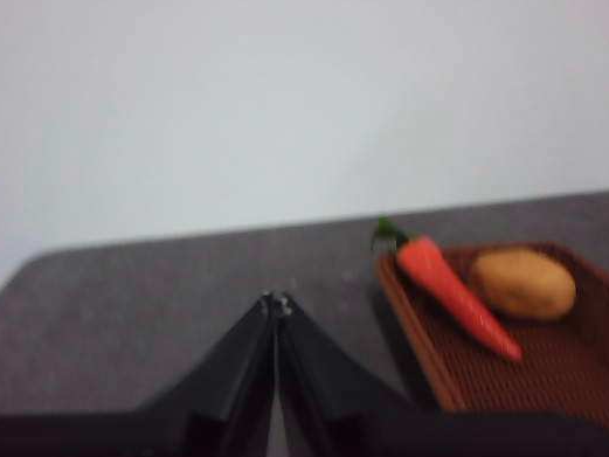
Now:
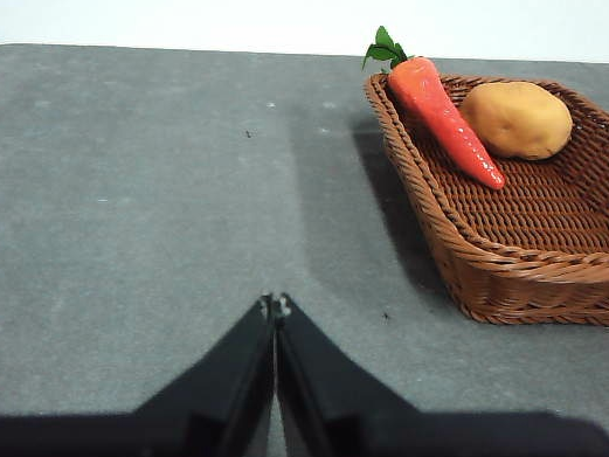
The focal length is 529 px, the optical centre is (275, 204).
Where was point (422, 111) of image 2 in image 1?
[428, 286]
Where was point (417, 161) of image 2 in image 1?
[431, 356]
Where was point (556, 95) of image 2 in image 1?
[555, 258]
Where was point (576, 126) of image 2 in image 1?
[580, 287]
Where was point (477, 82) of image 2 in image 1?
[479, 253]
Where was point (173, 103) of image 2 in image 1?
[204, 294]
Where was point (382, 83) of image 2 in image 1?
[390, 262]
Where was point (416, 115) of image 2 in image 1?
[423, 290]
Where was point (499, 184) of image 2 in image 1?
[516, 356]
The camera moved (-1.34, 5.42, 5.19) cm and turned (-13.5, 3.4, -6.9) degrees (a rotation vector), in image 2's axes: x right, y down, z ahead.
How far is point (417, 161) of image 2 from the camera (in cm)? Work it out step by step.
Same point in image 1: (431, 356)
Lens distortion: small
With the camera's turn undone = (431, 356) rotated by (13.5, -3.4, 6.9) degrees = (381, 241)
Shift in y = 241 - 161 = 80 px
Pixels from centre = 241 - 204 = 37 px
Depth = (focal length * move down - pixels from centre * move ahead) / shift = (529 * 5.42 - 37 * 5.19) / 80 = (2867.18 - 192.03) / 80 = 2675.15 / 80 = 33.4 cm
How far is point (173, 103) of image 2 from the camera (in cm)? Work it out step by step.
Same point in image 1: (204, 294)
Lens distortion: small
With the camera's turn undone = (204, 294) rotated by (13.5, -3.4, 6.9) degrees = (170, 158)
Shift in y = 158 - 103 = 55 px
Pixels from centre = 158 - 204 = -46 px
Depth = (focal length * move down - pixels from centre * move ahead) / shift = (529 * 5.42 - (-46) * 5.19) / 55 = (2867.18 - (-238.74)) / 55 = 3105.92 / 55 = 56.5 cm
